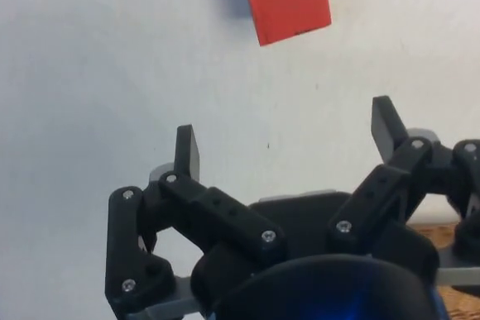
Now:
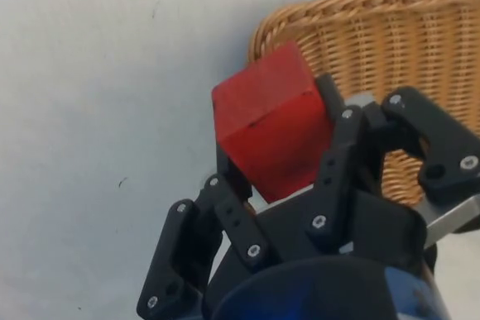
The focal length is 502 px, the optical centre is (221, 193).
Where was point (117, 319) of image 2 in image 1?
out of view
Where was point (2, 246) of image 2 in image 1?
out of view
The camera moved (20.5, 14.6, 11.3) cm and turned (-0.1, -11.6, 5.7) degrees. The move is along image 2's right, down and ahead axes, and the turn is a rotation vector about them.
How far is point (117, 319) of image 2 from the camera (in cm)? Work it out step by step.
Same point in image 1: out of view, so can't triangulate
Estimated depth: about 62.8 cm
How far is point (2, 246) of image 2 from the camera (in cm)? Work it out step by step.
Same point in image 1: out of view, so can't triangulate
Estimated depth: about 54.7 cm
